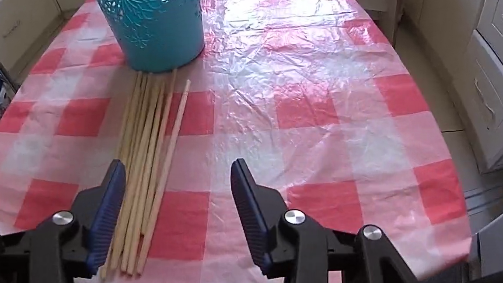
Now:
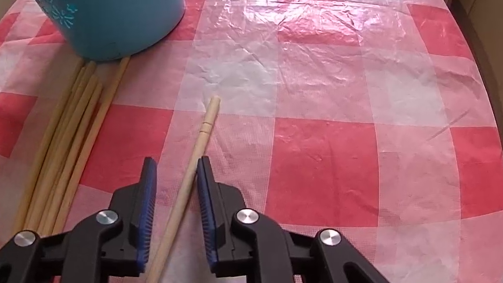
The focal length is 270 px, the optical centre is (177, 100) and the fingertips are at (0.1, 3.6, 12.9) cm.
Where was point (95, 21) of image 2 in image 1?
[161, 43]
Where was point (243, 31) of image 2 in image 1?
[243, 49]
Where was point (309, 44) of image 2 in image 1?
[282, 51]
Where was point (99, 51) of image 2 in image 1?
[159, 64]
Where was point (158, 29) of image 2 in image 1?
[195, 50]
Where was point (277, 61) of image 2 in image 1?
[266, 61]
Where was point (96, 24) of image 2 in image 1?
[161, 45]
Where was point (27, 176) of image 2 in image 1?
[119, 142]
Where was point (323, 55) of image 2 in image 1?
[292, 56]
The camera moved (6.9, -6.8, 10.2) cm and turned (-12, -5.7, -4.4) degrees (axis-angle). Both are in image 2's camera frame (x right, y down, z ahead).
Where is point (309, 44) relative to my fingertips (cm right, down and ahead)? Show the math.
In image 1: (282, 51)
Lens distortion: significant, but it mostly cancels in the depth
With the camera's turn undone = (282, 51) rotated by (12, 5.7, 4.4) degrees = (328, -4)
Disparity in y = -4 − 44 = -48 px
Pixels from centre = -4 − 100 = -104 px
Depth = (focal length × move down − pixels from centre × move ahead) / disparity = (270 × (-6.8) − (-104) × 10.2) / (-48) = (-1836 − (-1060.8)) / (-48) = -775.2 / (-48) = 16.2 cm
Right of the camera ≈ 8.8 cm
Down from the camera ≈ -3.8 cm
From the fingertips = (right, down, depth) − fingertips = (8.8, -3.8, 16.2) − (0.1, 3.6, 12.9) = (8.7, -7.4, 3.3) cm
Would closing now pinch that exact spot? no
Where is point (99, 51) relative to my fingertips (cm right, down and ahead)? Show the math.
In image 1: (159, 64)
Lens distortion: small
With the camera's turn undone = (159, 64) rotated by (12, 5.7, 4.4) degrees = (191, 4)
Disparity in x = 191 − 99 = 92 px
Pixels from centre = 191 − 177 = 14 px
Depth = (focal length × move right − pixels from centre × move ahead) / disparity = (270 × 6.9 − 14 × 10.2) / 92 = (1863 − 142.8) / 92 = 1720.2 / 92 = 18.7 cm
Right of the camera ≈ -5.6 cm
Down from the camera ≈ -3.5 cm
From the fingertips = (right, down, depth) − fingertips = (-5.6, -3.5, 18.7) − (0.1, 3.6, 12.9) = (-5.7, -7.1, 5.8) cm
Would closing now pinch that exact spot? no
